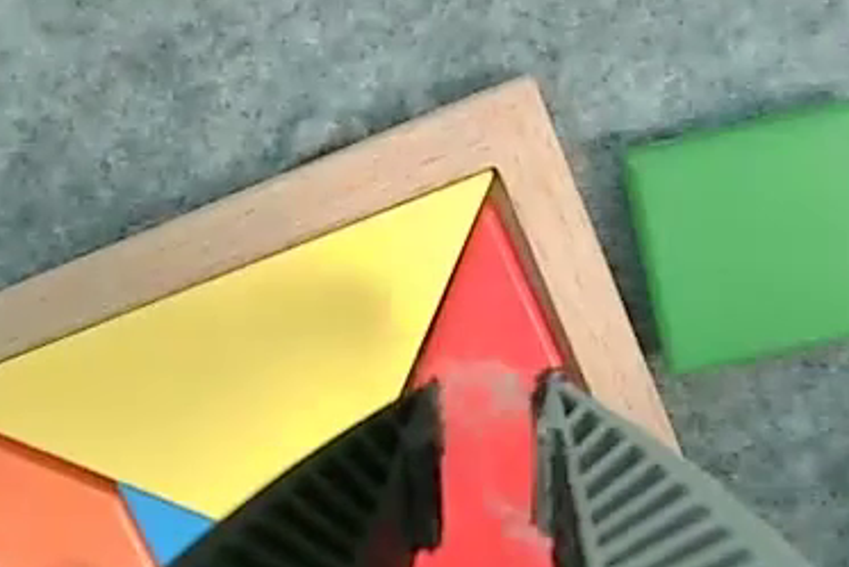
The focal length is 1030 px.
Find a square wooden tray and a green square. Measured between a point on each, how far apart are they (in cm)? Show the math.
Square wooden tray: at (561, 210), depth ≈ 15.3 cm
Green square: at (759, 233), depth ≈ 15.2 cm
Gap across the image ≈ 2.9 cm
Depth gap = 15.3 - 15.2 = 0.1 cm
Total distance = √(gap across the image² + depth gap²) = √(2.9² + 0.1²) = 2.9 cm
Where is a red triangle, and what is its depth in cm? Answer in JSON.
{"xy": [495, 515], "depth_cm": 16.1}
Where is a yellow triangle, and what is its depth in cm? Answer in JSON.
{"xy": [242, 360], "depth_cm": 15.9}
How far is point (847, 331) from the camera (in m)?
0.15
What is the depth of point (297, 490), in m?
0.11
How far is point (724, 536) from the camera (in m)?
0.10
